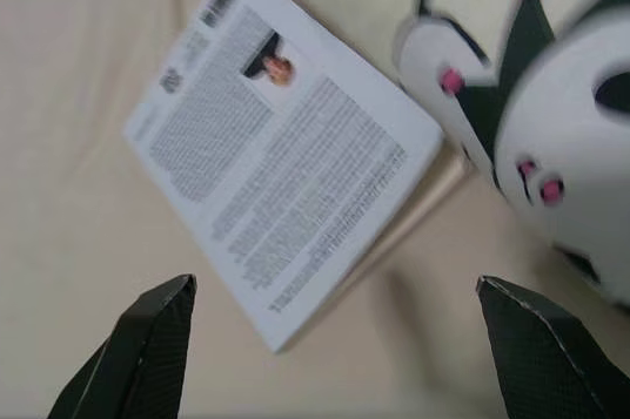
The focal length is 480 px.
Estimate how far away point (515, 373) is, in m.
0.093
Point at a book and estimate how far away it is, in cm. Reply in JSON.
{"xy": [282, 159], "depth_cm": 23.5}
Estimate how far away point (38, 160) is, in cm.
35.5
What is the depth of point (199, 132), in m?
0.268
